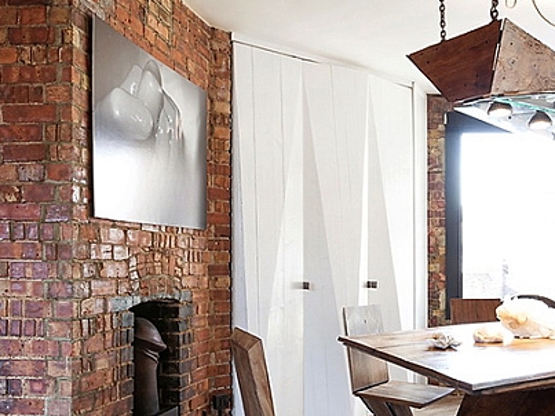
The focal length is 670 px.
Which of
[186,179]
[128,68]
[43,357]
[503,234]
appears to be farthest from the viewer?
[503,234]

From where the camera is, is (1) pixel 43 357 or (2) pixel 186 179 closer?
(1) pixel 43 357

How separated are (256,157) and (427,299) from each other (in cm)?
190

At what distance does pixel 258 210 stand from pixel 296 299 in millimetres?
642

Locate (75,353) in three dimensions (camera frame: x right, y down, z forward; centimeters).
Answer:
(-79, 57, 262)

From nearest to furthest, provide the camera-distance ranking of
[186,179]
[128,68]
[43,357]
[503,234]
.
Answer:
1. [43,357]
2. [128,68]
3. [186,179]
4. [503,234]

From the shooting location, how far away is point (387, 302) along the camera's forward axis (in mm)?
4840

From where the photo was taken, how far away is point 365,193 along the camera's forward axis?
479 centimetres

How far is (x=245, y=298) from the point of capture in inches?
163

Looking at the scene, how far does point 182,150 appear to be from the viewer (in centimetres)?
364

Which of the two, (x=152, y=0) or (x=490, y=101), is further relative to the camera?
(x=152, y=0)

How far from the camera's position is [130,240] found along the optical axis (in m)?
3.11

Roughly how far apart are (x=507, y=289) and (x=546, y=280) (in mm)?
372

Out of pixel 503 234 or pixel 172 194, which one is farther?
pixel 503 234

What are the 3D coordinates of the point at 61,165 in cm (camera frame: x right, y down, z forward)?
(-83, -15, 267)

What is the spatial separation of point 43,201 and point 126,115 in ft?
1.97

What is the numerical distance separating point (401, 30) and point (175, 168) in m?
1.63

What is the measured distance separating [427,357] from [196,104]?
2.00 meters

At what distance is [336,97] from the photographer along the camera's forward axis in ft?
15.3

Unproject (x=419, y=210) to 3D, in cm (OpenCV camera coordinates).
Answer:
(110, 2, 516)

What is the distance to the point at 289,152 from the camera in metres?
4.41

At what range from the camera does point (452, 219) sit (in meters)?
5.31

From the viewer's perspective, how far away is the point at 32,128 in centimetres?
270
